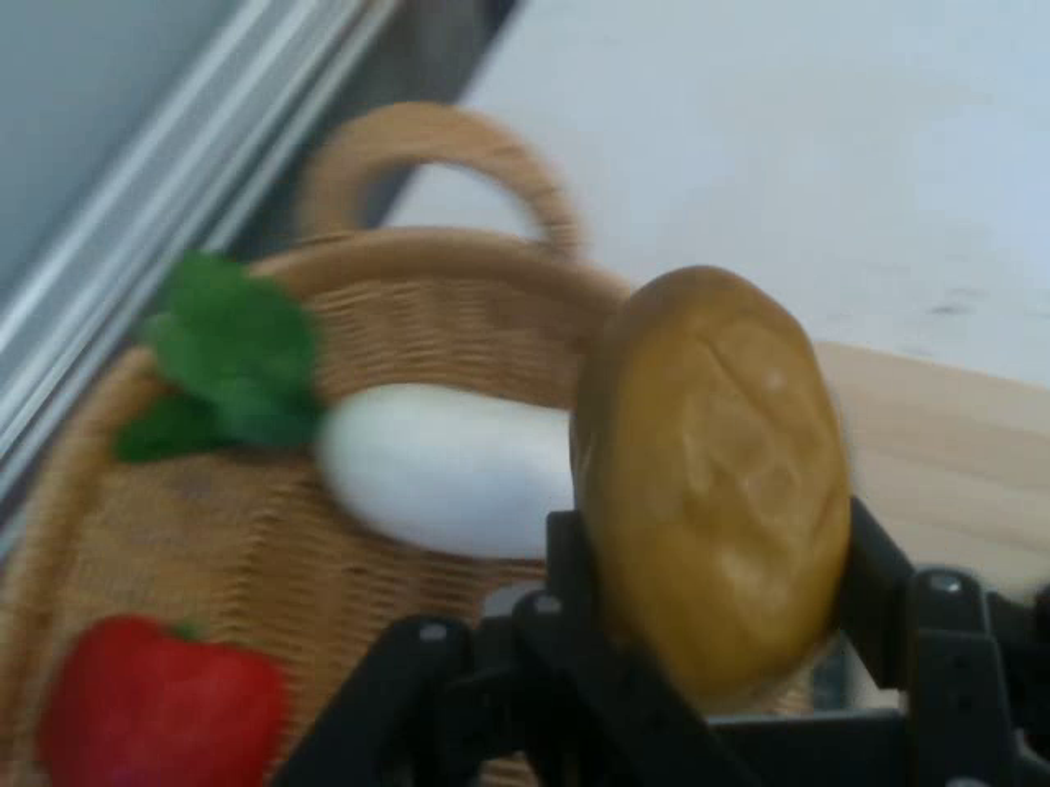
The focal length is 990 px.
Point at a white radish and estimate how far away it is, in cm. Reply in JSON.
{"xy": [442, 468], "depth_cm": 36.0}
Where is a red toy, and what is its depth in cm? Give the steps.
Location: (156, 712)
Opposite edges: (48, 701), (289, 701)
Span in the image = 289 - 48 = 241 px
Physical span ~ 8.1 cm
Depth = focal length * physical span / span in the image = 990 * 8.1 / 241 = 33.3 cm
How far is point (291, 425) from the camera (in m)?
0.404
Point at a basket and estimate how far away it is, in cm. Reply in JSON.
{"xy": [197, 556], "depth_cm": 39.7}
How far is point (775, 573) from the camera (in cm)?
14.9
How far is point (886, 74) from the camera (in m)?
0.472
